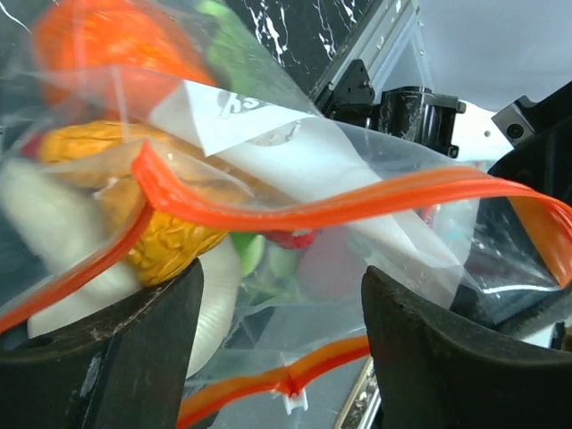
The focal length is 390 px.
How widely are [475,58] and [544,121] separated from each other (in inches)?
22.87

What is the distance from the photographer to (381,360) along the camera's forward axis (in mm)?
113

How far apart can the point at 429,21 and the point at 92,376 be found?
0.721 m

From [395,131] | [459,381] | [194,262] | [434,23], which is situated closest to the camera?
[459,381]

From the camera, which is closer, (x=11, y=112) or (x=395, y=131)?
(x=11, y=112)

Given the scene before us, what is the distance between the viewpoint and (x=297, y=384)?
0.485 feet

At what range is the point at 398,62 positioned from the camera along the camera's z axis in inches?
23.81

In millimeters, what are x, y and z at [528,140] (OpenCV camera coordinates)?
(91, -28, 144)

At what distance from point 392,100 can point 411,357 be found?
0.356 metres

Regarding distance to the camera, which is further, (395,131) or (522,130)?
(395,131)

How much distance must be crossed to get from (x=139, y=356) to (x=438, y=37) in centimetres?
71.3

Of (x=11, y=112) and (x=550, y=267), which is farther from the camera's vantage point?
(x=11, y=112)

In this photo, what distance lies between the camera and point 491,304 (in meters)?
0.096

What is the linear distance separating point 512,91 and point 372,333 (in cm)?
67.8

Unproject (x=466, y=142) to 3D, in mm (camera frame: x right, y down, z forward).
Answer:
(185, -74, 395)

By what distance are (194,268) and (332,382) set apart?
0.550 meters

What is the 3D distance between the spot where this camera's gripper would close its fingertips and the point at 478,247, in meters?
0.074

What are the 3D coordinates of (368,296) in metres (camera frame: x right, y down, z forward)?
(0.028, 0.027, 0.129)

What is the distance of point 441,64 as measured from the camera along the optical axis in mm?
687

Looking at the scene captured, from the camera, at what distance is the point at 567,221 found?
9.2 cm

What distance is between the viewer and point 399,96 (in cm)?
39.2

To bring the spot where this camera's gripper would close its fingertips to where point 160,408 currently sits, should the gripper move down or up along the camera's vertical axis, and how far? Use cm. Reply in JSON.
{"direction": "down", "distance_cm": 3.1}

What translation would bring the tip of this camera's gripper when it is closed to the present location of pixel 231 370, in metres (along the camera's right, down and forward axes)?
(-0.057, 0.153, 0.276)

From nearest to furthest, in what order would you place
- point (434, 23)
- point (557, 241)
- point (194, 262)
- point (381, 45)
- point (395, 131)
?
point (557, 241)
point (194, 262)
point (395, 131)
point (381, 45)
point (434, 23)

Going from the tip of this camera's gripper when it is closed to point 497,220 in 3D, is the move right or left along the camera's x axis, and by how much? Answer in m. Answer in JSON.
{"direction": "right", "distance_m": 0.056}

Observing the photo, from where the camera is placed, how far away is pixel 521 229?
96mm

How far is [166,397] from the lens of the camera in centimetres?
10.5
